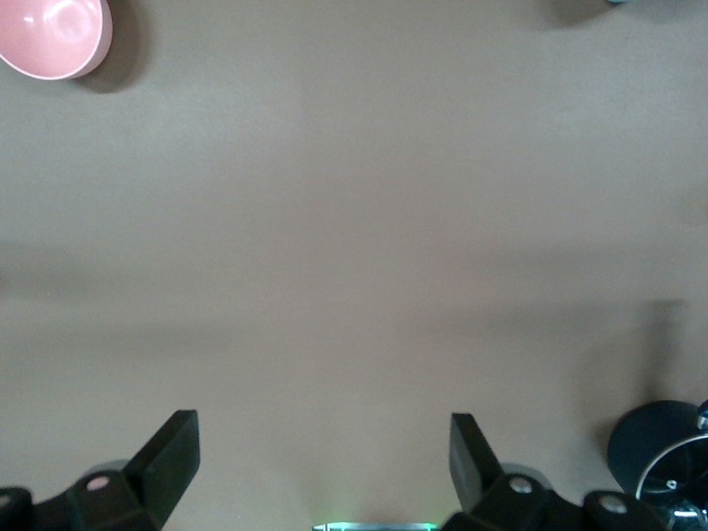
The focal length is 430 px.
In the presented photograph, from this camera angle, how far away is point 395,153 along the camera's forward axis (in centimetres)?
52.5

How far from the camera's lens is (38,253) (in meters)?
0.57

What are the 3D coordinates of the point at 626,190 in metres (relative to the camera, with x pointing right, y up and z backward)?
(0.334, 0.095, -0.525)

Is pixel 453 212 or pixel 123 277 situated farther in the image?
pixel 123 277

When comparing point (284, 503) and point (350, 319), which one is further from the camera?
point (284, 503)

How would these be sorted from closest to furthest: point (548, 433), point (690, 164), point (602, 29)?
point (602, 29), point (690, 164), point (548, 433)

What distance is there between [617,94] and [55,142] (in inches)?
27.19

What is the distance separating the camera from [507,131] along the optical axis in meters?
0.51

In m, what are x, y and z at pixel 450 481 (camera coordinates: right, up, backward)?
(0.141, -0.322, -0.639)

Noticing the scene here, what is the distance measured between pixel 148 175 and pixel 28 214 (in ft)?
0.58

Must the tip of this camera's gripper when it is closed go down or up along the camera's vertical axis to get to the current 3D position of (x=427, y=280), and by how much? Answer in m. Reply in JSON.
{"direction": "up", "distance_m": 0.042}

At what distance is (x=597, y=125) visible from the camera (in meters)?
0.51

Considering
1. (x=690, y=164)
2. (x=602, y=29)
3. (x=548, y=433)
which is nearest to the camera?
(x=602, y=29)

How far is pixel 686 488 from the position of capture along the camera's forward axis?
55.4 centimetres

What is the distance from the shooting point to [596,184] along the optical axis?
20.63 inches

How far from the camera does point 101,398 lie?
627 mm

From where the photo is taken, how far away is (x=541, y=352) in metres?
0.58

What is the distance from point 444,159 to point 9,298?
621 millimetres

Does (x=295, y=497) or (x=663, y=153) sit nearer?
(x=663, y=153)

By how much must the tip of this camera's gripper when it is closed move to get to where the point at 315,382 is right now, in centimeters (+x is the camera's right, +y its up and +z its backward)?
(-4.7, -10.3, -44.2)

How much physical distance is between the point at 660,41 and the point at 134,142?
63.5 centimetres

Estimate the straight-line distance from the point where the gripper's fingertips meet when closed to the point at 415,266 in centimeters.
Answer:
40.9

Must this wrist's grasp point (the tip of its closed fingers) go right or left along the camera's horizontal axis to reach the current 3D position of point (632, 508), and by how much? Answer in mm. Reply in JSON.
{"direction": "right", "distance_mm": 71}

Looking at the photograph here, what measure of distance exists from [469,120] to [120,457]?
2.293ft

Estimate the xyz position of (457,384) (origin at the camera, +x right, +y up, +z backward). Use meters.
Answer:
(0.141, -0.164, -0.598)

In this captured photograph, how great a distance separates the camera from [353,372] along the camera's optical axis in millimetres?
600

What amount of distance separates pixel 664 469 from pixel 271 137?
0.66m
